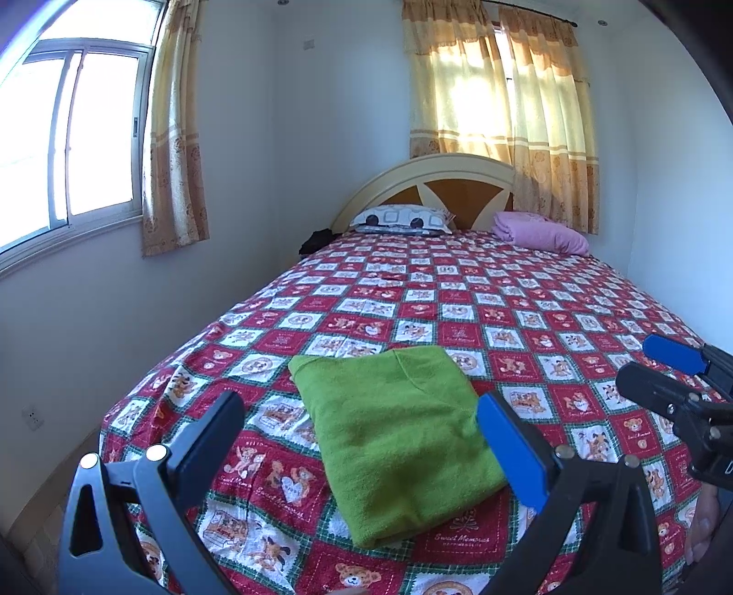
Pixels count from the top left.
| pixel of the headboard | [454, 187] |
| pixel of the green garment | [394, 435] |
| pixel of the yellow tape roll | No yellow tape roll visible. |
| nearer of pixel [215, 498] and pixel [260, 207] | pixel [215, 498] |
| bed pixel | [527, 320] |
